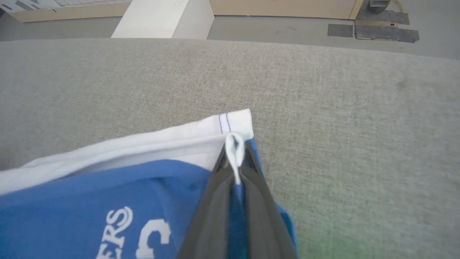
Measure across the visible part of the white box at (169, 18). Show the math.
Actual span ≈ 30.2 cm
Edges: (121, 18), (213, 19)
Apparent span = √((213 − 121)² + (19 − 18)²) = 92 px
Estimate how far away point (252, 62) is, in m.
0.134
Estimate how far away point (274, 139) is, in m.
0.103
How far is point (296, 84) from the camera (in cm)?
11.7
